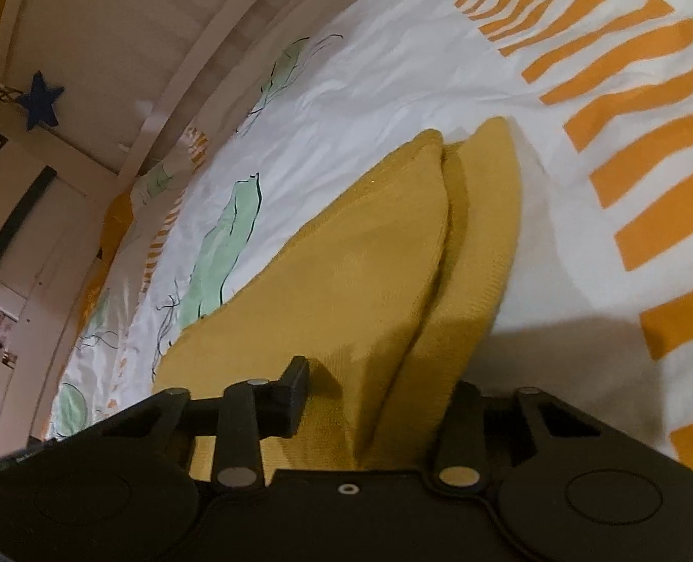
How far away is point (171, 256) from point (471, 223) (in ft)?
2.059

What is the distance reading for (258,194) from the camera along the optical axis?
0.361m

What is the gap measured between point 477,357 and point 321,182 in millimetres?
184

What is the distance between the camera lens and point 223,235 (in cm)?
45.2

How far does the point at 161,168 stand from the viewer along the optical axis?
1.055 m

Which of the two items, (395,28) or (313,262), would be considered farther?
(395,28)

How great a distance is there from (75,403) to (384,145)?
82.2 centimetres

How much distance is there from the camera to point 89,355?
704mm

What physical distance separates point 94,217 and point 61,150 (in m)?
0.326

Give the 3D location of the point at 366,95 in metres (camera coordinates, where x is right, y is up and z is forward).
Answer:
(0.016, 0.147, 0.274)

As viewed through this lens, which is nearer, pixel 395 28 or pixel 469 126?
pixel 469 126

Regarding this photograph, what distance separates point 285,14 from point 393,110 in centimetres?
77.8

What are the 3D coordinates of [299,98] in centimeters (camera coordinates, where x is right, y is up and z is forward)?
(-6.0, 23.4, 44.5)

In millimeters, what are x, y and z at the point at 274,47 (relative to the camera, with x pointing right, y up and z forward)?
(-178, 566, 783)

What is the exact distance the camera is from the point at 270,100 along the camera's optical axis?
1.980ft

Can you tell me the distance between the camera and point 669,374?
0.061 meters

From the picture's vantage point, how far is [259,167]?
0.426 metres

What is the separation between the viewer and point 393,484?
0.056 m

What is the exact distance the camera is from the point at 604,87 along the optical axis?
105 mm

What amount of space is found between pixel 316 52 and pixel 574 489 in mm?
625

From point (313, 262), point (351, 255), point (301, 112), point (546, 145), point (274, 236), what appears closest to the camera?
point (546, 145)

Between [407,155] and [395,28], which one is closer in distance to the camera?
[407,155]

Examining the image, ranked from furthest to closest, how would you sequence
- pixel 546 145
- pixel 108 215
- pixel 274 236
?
pixel 108 215
pixel 274 236
pixel 546 145
